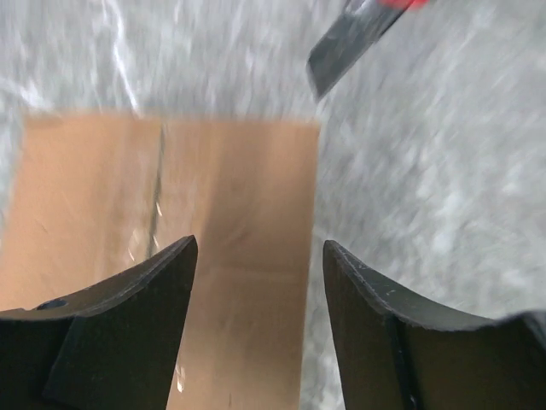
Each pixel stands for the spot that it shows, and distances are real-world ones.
Query: How far is it from pixel <431, 236> over to pixel <508, 151>?
Result: about 9.1 cm
Query: Which one is closer up, pixel <473, 153> or pixel <380, 348>?
Result: pixel <380, 348>
Query: Depth estimate for pixel <455, 156>, please.
Result: about 26.1 cm
